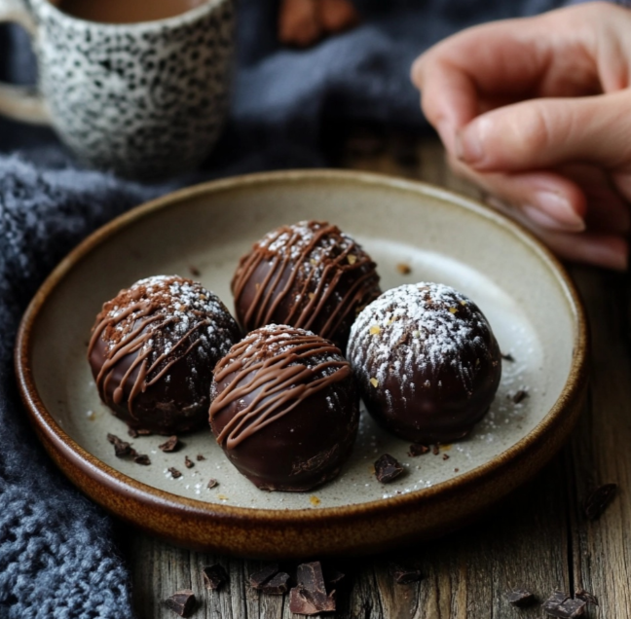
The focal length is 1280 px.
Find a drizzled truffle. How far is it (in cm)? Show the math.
Location: (284, 409)
Endpoints: (269, 325), (300, 489)
Size in pixels = √((300 − 269)² + (489 − 325)²) = 167 px
Real size ≈ 4.3 cm
Depth = focal length × real size / size in pixels = 1280 × 4.3 / 167 = 33.0 cm
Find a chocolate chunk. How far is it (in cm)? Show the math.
Location: (311, 592)
Endpoints: (309, 564), (313, 614)
Size in pixels = √((313 − 309)² + (614 − 564)²) = 50 px
Real size ≈ 1.3 cm
Depth = focal length × real size / size in pixels = 1280 × 1.3 / 50 = 33.3 cm
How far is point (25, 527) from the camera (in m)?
0.327
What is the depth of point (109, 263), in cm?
40.8
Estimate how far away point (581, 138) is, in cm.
38.6
